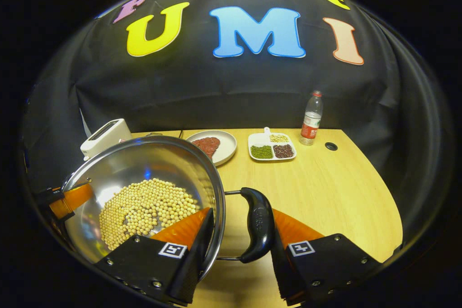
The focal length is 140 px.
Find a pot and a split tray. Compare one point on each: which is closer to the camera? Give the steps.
Pot: pixel (143, 196), depth ≈ 18.2 cm
Split tray: pixel (256, 141), depth ≈ 51.6 cm
Comparison: 18.2 < 51.6
Closer: pot
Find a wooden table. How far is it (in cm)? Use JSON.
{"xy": [333, 196], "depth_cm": 30.0}
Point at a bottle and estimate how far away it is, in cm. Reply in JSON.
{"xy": [311, 119], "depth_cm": 43.4}
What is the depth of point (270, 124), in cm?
60.8
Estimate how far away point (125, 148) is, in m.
0.194
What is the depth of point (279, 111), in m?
0.564
